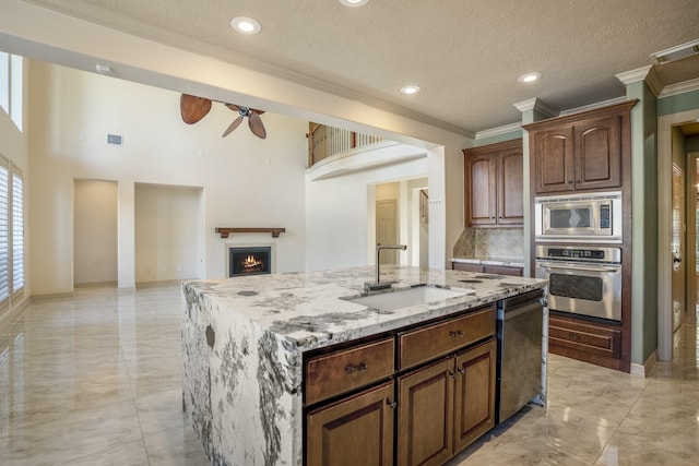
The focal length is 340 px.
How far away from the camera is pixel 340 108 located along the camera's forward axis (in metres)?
3.36

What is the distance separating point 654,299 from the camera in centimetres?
325

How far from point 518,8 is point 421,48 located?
2.29 ft

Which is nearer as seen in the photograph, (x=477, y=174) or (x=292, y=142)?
(x=477, y=174)

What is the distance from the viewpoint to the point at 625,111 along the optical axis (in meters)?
2.99

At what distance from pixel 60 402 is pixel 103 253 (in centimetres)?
635

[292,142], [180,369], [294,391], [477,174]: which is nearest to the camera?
[294,391]

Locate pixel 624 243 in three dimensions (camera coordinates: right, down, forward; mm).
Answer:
(2401, 95, 3010)

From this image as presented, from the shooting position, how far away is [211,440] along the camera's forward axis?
173cm

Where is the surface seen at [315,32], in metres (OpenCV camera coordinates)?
(-0.24, -1.40, 2.40)

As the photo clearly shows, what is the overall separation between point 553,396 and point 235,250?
23.5 feet

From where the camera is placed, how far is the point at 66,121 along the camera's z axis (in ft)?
20.9

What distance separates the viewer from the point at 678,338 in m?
3.89

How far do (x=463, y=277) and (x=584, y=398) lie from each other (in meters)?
1.26

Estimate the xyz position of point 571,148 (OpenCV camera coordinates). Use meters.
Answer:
(2.14, -0.81, 3.31)

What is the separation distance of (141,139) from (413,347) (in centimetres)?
765

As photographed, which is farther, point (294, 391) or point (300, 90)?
point (300, 90)

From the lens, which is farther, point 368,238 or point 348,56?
point 368,238

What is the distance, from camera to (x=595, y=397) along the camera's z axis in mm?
2543

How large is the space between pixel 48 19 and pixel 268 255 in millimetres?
7014

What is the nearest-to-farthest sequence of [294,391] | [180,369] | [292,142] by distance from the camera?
[294,391] < [180,369] < [292,142]

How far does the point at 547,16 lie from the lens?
7.27 ft

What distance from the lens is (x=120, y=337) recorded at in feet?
12.8
